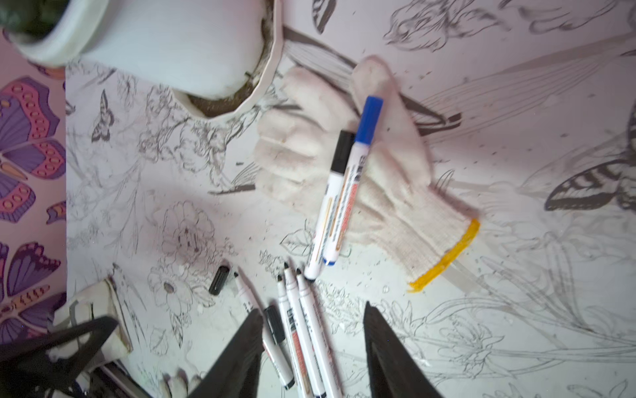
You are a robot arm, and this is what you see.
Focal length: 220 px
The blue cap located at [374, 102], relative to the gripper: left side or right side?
Right
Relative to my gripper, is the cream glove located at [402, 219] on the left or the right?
Right
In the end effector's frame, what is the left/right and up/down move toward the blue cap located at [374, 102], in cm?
Right 4.7 centimeters, up 7.0 centimeters
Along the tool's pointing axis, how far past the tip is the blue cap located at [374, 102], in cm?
12.2 centimeters
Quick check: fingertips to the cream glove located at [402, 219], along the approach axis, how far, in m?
0.094 meters
